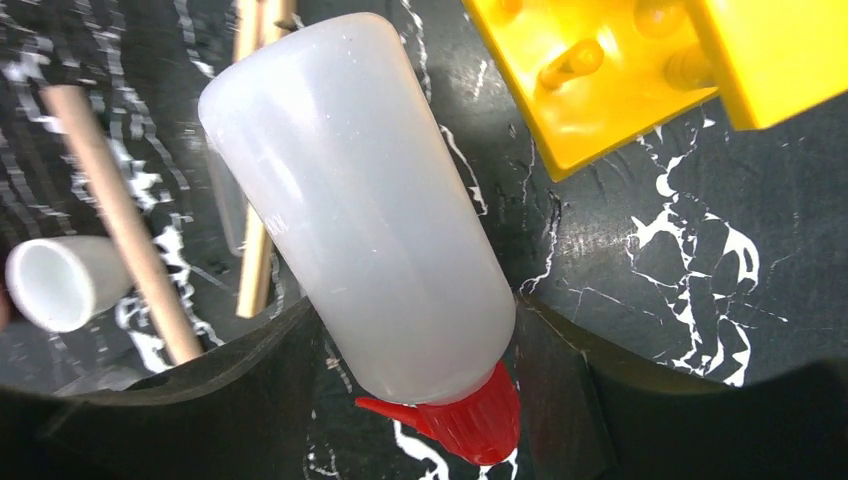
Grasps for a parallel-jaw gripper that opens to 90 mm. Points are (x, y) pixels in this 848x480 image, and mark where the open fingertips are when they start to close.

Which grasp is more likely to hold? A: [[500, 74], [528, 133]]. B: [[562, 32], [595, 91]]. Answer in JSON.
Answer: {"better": "B", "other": "misses"}

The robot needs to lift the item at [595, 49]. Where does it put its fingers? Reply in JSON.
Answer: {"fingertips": [[556, 20], [594, 105]]}

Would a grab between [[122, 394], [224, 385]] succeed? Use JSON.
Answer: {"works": false, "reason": "misses"}

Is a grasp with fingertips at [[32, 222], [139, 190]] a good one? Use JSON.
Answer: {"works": false, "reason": "slips"}

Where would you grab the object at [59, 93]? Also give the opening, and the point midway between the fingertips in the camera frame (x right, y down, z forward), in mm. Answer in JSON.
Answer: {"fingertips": [[57, 222], [190, 296]], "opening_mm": 83, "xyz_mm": [-159, 8, 227]}

